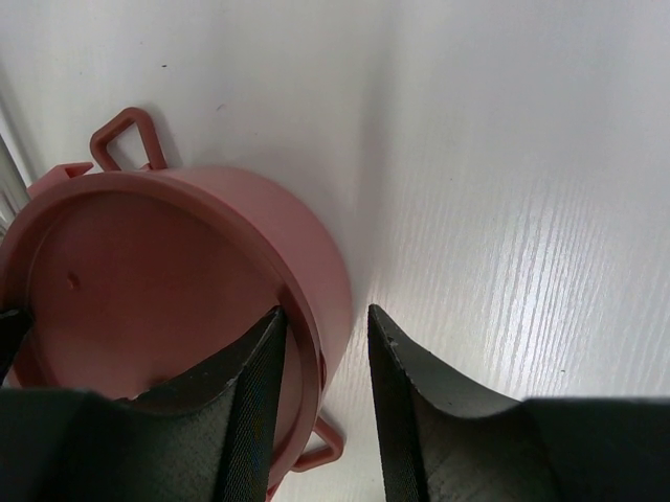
Along the camera's viewing axis, the spot at (265, 381) is 10.0cm out.
The depth of the spot at (422, 89) is 17.8cm.
From the lens, the spot at (522, 184) is about 17.8cm away.
A straight line from the spot at (265, 381) to the spot at (4, 185) would be 22.8cm long.
The camera is separated from the spot at (147, 191) by 13.8cm.
Measured from the camera, the spot at (355, 27) is 17.8cm away.
The distance from the camera to the spot at (4, 185) comes out to 23.2cm.
